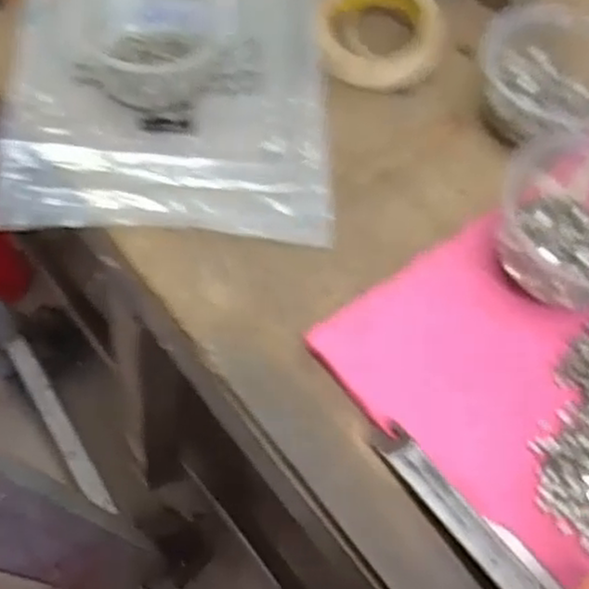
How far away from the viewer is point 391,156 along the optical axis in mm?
572

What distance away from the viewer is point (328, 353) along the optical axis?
46.8cm

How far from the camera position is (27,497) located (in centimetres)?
61.3

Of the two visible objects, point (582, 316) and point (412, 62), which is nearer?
point (582, 316)

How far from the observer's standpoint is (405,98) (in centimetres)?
60.2

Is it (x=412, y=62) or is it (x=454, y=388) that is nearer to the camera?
(x=454, y=388)

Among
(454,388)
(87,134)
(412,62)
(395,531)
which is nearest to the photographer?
(395,531)

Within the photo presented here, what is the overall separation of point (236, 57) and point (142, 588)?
778 mm

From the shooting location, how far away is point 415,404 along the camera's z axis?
46.9cm

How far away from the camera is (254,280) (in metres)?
0.498

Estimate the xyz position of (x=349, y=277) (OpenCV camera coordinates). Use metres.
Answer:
(0.037, -0.011, 0.504)

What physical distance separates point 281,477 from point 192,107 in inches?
11.28

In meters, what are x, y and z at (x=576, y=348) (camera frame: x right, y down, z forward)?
(0.183, 0.036, 0.496)

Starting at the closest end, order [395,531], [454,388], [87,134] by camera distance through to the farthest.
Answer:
[395,531], [454,388], [87,134]

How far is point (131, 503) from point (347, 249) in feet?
2.446

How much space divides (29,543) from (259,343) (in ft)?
1.200

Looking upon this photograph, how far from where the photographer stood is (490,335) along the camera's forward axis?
1.616ft

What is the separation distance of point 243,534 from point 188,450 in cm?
14.0

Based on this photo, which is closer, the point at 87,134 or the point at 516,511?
the point at 516,511

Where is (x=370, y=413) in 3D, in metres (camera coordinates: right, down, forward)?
(0.047, 0.075, 0.459)

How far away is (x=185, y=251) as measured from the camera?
1.642 ft

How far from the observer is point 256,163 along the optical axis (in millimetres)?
536

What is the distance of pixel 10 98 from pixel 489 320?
0.376 meters
